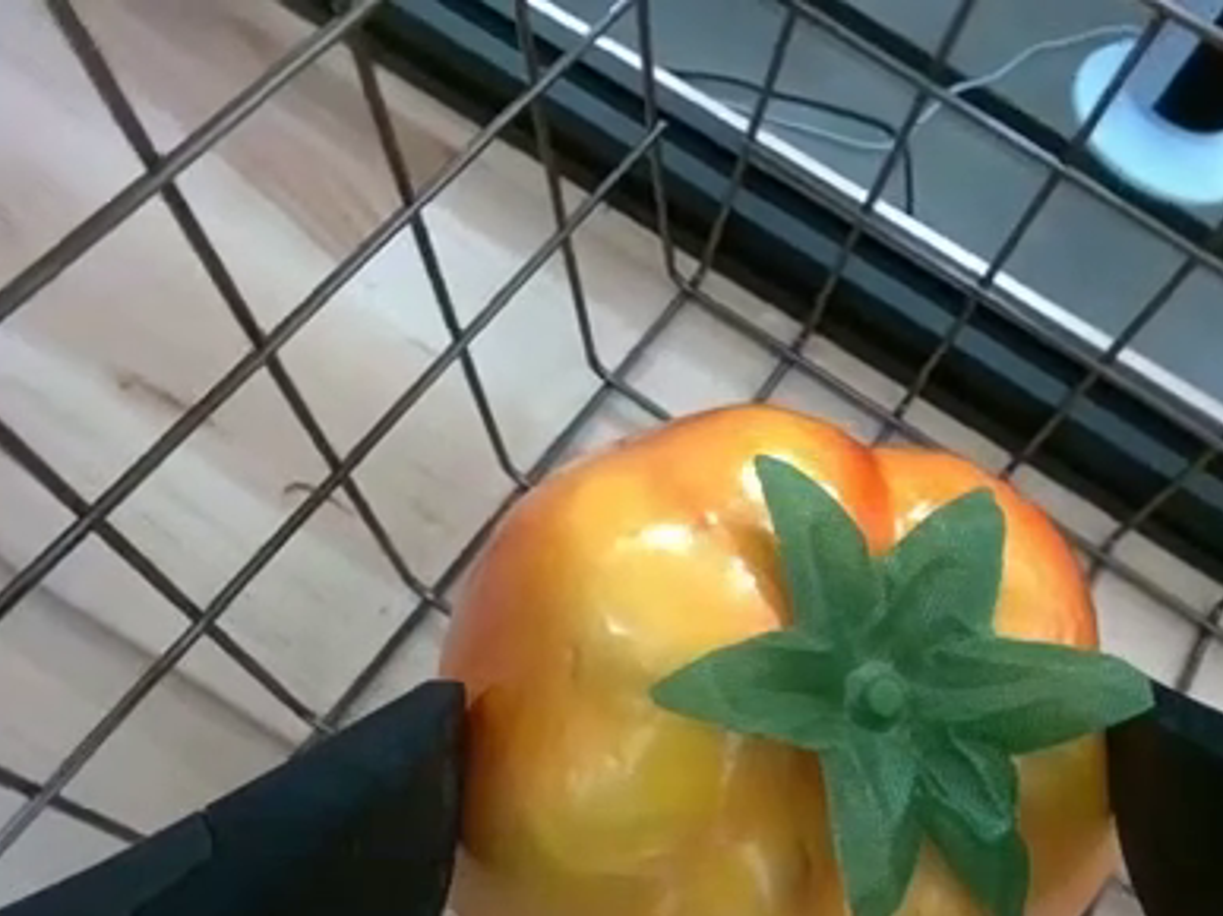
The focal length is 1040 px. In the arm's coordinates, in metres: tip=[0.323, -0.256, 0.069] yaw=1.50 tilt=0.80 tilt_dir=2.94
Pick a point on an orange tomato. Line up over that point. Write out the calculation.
Orange tomato: pixel (794, 743)
Spot straight below the gripper: (815, 740)
Error right in the picture ~ -0.005 m
Error up in the picture ~ -0.003 m
Picture right, in the arm's axes = (cos(yaw), sin(yaw)) = (cos(1.50), sin(1.50)) = (0.071, 0.997)
Picture up, in the arm's axes = (-sin(yaw), cos(yaw)) = (-0.997, 0.071)
Move = error right * picture right + error up * picture up = -0.005 * (0.071, 0.997) + (-0.003) * (-0.997, 0.071) = (0.003, -0.005) m
New position = tip + move = (0.323, -0.256) + (0.003, -0.005) = (0.326, -0.261) m
Distance to move = sqrt(0.003**2 + (-0.005)**2) = 0.006 m
Lined up before the move (within 0.02 m)? 0.006 < 0.02, so yes
